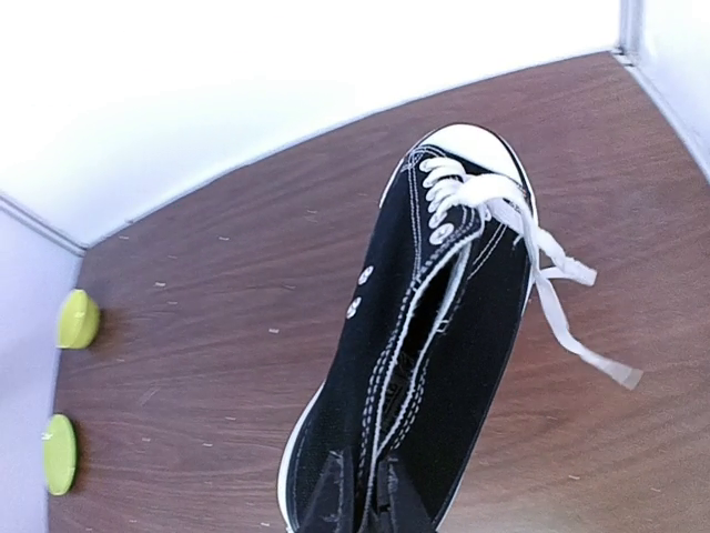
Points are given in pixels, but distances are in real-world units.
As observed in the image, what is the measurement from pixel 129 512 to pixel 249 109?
0.61 metres

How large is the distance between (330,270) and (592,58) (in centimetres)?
46.5

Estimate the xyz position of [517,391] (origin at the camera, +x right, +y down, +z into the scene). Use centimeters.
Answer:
(13.1, 10.6, 28.5)

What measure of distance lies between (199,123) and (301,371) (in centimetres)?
40.3

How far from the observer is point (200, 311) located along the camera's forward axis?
1.545 feet

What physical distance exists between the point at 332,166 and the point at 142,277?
374 millimetres

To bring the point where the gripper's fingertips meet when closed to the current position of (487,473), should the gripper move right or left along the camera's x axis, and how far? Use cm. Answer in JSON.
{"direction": "right", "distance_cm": 10.2}

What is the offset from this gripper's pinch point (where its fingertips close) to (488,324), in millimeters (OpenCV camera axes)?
(35, -37, 12)

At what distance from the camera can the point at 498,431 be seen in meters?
0.28

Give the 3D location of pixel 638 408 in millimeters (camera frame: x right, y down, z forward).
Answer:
(227, 118, 234)

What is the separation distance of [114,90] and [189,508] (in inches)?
22.73

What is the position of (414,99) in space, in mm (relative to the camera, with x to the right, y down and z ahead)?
(75, -232, 493)

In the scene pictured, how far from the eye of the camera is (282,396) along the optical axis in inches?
14.53

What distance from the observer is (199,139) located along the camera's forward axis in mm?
544

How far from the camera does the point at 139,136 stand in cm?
52.1

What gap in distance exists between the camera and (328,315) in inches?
15.33

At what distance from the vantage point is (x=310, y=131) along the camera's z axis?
542 mm

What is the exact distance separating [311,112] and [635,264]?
0.46 metres

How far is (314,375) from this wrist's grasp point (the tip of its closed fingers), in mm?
283

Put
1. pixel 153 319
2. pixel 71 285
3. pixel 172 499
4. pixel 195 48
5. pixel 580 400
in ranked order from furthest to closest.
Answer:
1. pixel 71 285
2. pixel 153 319
3. pixel 195 48
4. pixel 172 499
5. pixel 580 400

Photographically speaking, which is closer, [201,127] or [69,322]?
[201,127]

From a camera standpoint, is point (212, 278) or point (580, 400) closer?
point (580, 400)

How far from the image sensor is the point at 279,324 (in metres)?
0.41

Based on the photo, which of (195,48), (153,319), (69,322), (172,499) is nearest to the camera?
(172,499)

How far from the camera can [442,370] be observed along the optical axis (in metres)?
0.10

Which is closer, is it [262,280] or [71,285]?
[262,280]

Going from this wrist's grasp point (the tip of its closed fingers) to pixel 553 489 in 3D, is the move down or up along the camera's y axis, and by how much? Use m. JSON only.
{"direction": "down", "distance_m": 0.125}
